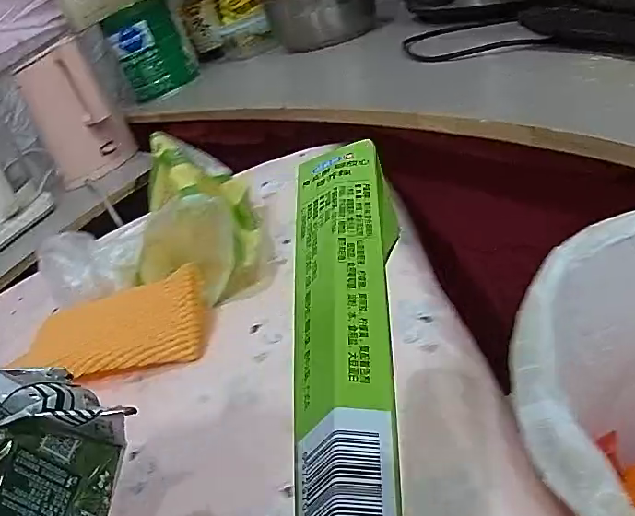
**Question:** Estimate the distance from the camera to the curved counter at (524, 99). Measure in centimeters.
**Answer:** The camera is 45.4 centimeters from the curved counter at (524, 99).

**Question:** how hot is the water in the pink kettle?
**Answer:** can't tell from the photo

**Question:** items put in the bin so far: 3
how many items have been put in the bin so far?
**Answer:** 3 items so far

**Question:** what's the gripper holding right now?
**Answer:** no gripper fingers are in view, so i can't see it holding anything.

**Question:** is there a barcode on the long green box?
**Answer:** yes, there's a barcode at the near end of it.

